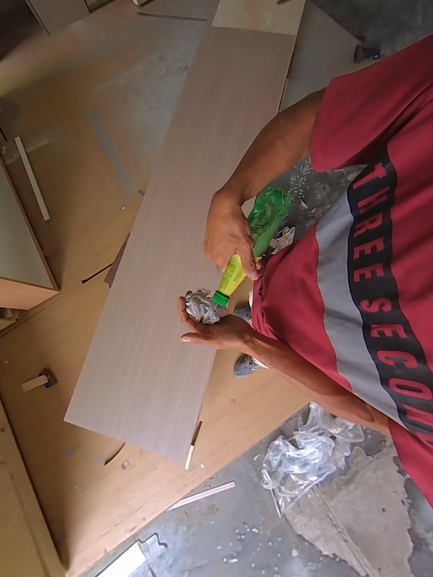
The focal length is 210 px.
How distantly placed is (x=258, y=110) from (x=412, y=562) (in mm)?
2692

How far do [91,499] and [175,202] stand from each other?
1.762m

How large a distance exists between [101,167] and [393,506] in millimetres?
2912

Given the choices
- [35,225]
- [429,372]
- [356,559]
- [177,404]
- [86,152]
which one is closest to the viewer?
[429,372]

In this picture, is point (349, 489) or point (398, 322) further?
point (349, 489)

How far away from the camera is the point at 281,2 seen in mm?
1264

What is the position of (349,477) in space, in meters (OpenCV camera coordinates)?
(0.766, 1.093, 1.222)

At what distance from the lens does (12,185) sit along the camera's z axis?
1.556m

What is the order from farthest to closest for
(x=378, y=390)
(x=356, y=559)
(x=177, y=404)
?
(x=356, y=559) > (x=177, y=404) > (x=378, y=390)

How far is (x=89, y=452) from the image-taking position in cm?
127.2

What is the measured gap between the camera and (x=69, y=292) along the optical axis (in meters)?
1.466

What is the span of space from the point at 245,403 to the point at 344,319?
48.26 inches

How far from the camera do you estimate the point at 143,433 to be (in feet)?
3.137

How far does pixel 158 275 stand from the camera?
3.628ft

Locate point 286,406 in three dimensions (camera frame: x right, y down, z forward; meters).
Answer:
(0.412, 0.697, 1.250)

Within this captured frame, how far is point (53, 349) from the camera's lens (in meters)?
1.403

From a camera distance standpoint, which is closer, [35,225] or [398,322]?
[398,322]

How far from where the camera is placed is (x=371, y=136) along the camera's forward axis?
0.812 feet

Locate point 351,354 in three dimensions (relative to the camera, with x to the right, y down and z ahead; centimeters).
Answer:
(17.4, 8.5, 27.2)

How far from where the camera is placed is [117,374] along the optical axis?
1.000 m

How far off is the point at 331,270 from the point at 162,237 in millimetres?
1028

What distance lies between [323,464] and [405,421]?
1.353m
